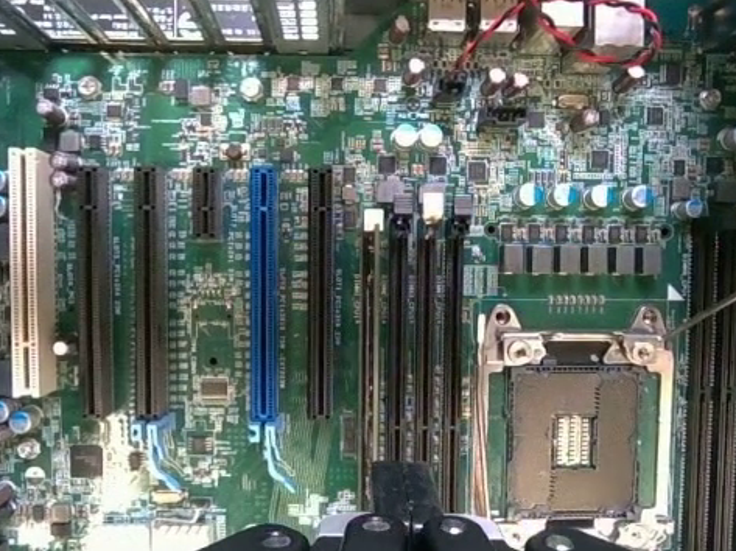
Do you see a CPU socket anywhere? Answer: yes
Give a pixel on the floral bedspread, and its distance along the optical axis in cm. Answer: No floral bedspread in view, so I can't say.
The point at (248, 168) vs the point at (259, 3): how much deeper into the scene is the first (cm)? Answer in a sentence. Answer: Along the optical axis, the point at (248, 168) is offset behind the point at (259, 3) by 3.6 centimetres.
